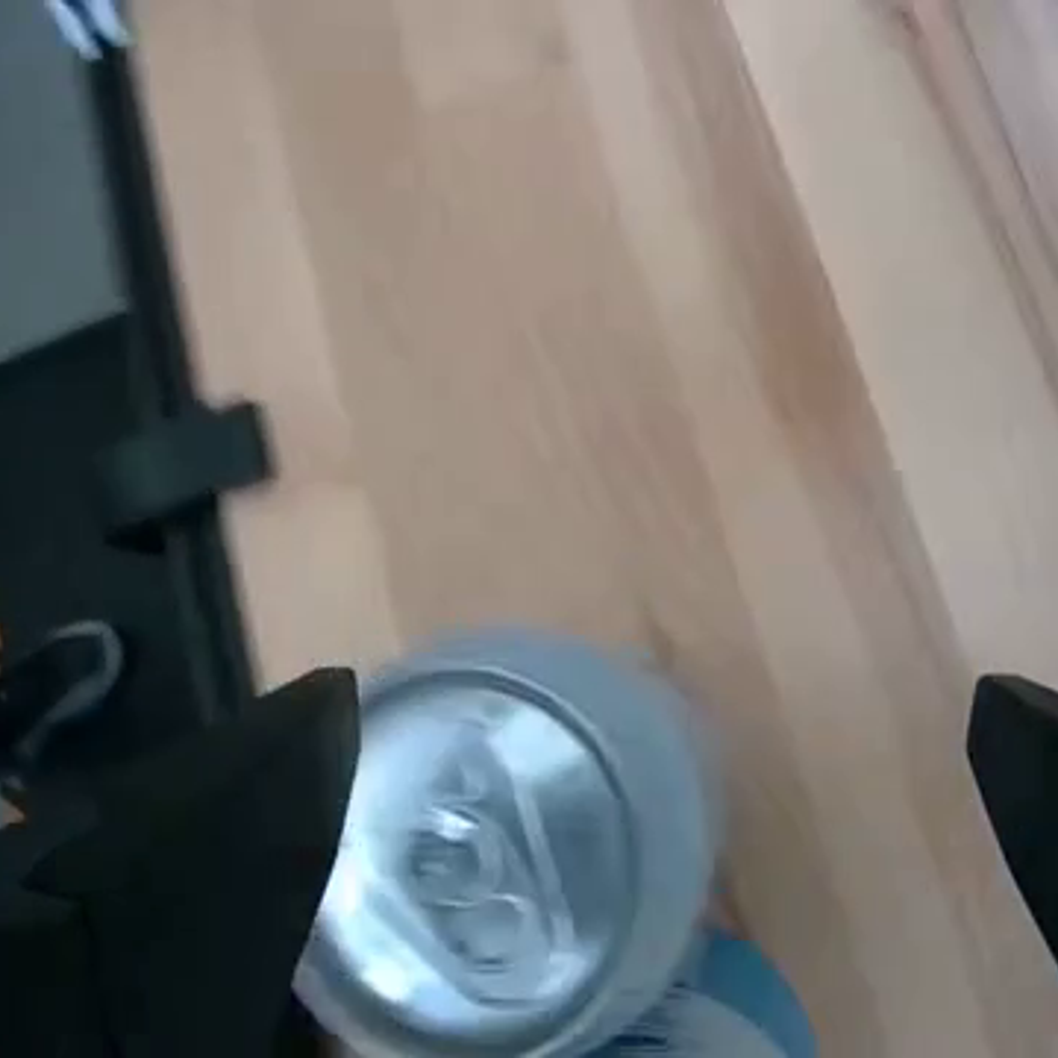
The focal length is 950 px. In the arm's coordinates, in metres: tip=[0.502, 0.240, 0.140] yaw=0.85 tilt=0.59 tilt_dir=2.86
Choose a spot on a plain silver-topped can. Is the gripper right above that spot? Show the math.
Plain silver-topped can: at (518, 891)
Spot straight below the gripper: (768, 696)
Error right in the image: about -0.024 m
Error up in the image: about -0.026 m
Image right, in the arm's axes = (cos(yaw), sin(yaw)) = (cos(0.85), sin(0.85)) = (0.660, 0.751)
Image up, in the arm's axes = (-sin(yaw), cos(yaw)) = (-0.751, 0.660)
Move = error right * image right + error up * image up = -0.024 * (0.660, 0.751) + (-0.026) * (-0.751, 0.660) = (0.004, -0.035) m
New position = tip + move = (0.502, 0.240) + (0.004, -0.035) = (0.506, 0.205) m
Distance to move = sqrt(0.004^2 + (-0.035)^2) = 0.035 m
Lined up (within 0.02 m)? 0.035 >= 0.02, so no
